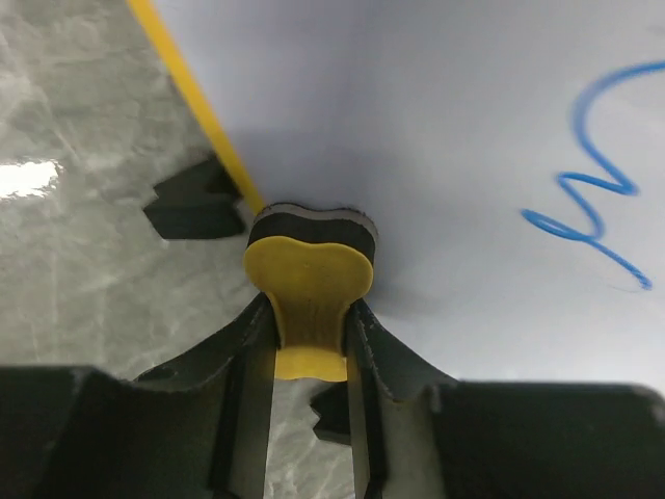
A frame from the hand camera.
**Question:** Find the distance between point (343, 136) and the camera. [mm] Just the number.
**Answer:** 113

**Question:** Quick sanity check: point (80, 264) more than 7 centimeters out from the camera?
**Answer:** Yes

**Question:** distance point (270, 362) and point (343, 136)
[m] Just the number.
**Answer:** 0.067

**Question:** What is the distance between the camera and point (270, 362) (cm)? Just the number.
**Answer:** 11.7

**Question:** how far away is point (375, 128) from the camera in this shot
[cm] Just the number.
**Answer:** 11.1

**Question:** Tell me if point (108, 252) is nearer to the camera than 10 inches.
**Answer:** Yes

